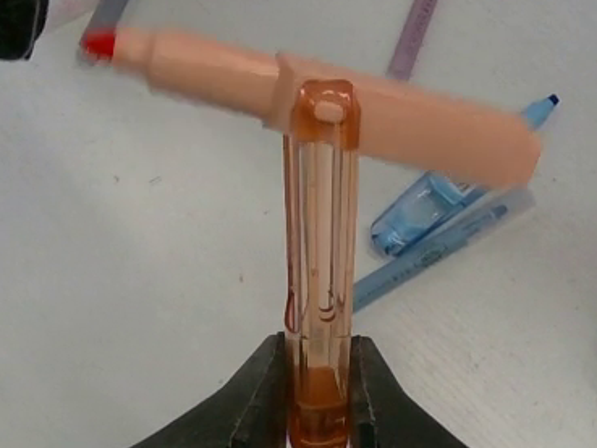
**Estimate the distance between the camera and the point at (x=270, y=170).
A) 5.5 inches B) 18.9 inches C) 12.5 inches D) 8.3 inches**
C) 12.5 inches

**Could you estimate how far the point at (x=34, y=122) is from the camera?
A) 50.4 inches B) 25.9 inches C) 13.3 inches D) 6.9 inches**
C) 13.3 inches

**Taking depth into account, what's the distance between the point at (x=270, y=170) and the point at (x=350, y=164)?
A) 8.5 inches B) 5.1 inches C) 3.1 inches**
A) 8.5 inches

